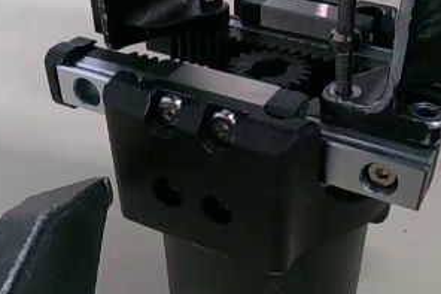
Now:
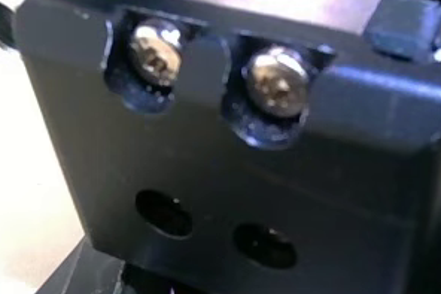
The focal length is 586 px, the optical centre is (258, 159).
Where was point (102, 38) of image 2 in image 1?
[145, 101]
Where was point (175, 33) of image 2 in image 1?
[179, 101]
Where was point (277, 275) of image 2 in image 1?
[227, 227]
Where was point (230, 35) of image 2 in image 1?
[204, 103]
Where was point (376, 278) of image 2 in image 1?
[275, 226]
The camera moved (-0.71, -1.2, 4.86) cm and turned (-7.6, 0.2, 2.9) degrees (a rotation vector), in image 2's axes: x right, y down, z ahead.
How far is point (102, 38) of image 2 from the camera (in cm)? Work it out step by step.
Same point in image 1: (145, 101)
Lens distortion: small
With the camera's turn undone = (145, 101) rotated by (7.6, -0.2, -2.9) degrees = (136, 27)
Parallax in x = 136 - 102 = 34 px
Pixels from centre = 136 - 258 = -122 px
Depth = (focal length · move right - pixels from centre · move ahead) / parallax = (586 · (-0.71) - (-122) · 4.86) / 34 = (-416.06 - (-592.92)) / 34 = 176.86 / 34 = 5.2 cm
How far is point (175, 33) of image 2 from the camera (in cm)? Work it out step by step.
Same point in image 1: (179, 101)
Lens distortion: small
With the camera's turn undone = (179, 101) rotated by (7.6, -0.2, -2.9) degrees = (170, 25)
Parallax in y = 25 - 33 = -8 px, too small to triangulate
Depth by eye ≈ 4.9 cm
